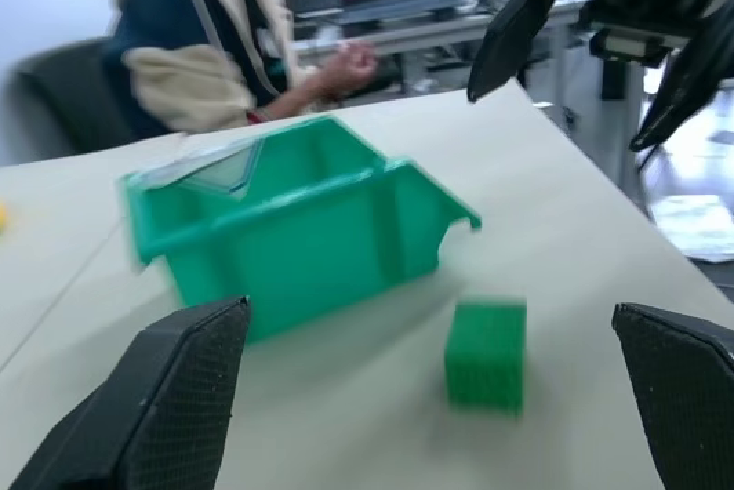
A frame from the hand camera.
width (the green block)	3.2 cm
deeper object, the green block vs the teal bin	the teal bin
